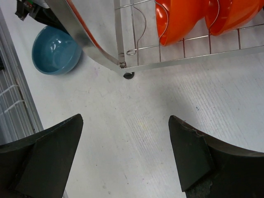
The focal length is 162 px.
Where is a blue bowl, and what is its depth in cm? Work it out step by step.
Pixel: (55, 49)
Edge pixels: (33, 42), (76, 64)
Size in the image = sqrt((76 - 33)^2 + (64 - 42)^2) = 48 px
Real size ≈ 10.5 cm
Depth = focal length * real size / size in the image = 162 * 10.5 / 48 = 35.4 cm
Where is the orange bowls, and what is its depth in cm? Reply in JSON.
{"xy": [181, 18], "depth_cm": 18.7}
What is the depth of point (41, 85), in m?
0.403
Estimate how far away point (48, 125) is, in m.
0.392
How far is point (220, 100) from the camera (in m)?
0.278
